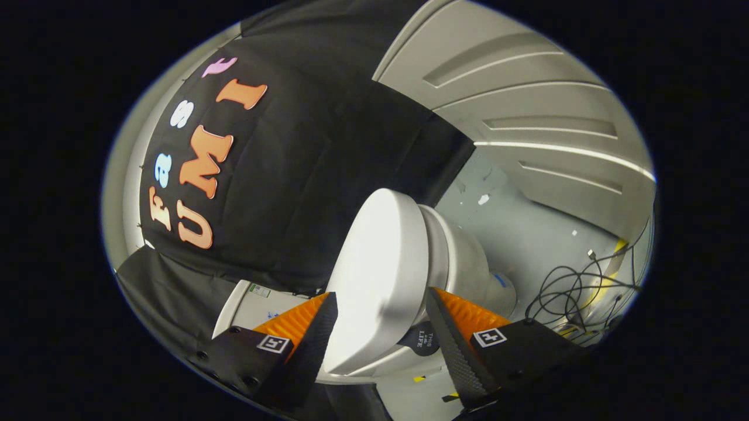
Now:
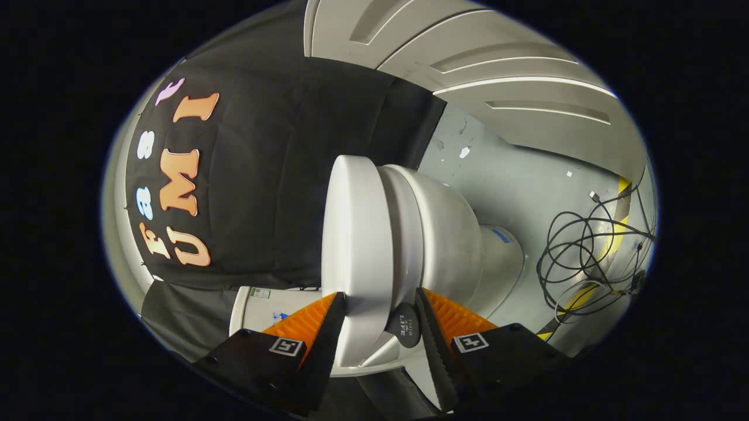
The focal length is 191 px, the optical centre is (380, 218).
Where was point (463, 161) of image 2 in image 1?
[481, 207]
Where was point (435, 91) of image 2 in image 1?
[477, 142]
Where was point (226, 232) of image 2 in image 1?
[235, 223]
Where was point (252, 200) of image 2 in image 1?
[271, 201]
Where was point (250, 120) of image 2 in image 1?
[291, 123]
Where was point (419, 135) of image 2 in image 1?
[445, 174]
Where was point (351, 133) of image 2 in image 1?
[383, 159]
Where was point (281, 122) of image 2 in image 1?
[320, 133]
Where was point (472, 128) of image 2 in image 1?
[495, 178]
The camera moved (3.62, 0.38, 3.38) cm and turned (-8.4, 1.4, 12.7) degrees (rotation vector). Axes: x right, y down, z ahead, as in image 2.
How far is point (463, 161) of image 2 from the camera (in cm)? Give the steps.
Match in image 1: (481, 207)
Lens distortion: too large to triangulate
Depth by eye: about 50.2 cm
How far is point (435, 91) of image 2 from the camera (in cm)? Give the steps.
Match in image 1: (477, 142)
Lens distortion: too large to triangulate
Depth by eye: about 23.6 cm
